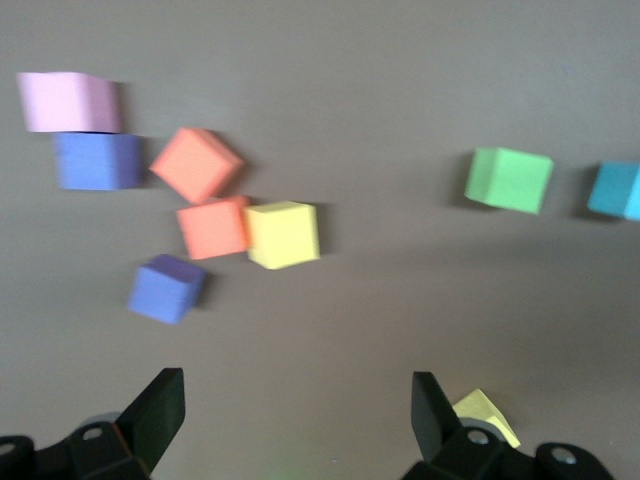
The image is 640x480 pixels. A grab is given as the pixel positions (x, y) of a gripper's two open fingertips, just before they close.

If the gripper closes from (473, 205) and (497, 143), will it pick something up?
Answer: Yes

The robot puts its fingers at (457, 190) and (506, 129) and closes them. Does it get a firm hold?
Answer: No

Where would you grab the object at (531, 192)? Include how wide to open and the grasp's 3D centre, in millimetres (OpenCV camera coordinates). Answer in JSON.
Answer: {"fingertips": [[501, 213], [513, 144]], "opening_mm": 80, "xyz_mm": [216, -76, 451]}

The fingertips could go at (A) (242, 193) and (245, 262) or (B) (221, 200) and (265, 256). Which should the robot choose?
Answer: A

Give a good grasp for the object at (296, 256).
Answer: [[245, 259], [268, 199]]

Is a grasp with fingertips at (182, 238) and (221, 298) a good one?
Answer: No

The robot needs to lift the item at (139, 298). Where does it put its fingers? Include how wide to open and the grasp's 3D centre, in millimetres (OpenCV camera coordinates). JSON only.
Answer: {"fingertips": [[148, 257], [189, 314]], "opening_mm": 90, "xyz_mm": [-198, 54, 496]}

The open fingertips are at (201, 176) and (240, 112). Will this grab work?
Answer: No

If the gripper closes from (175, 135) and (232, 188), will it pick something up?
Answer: Yes

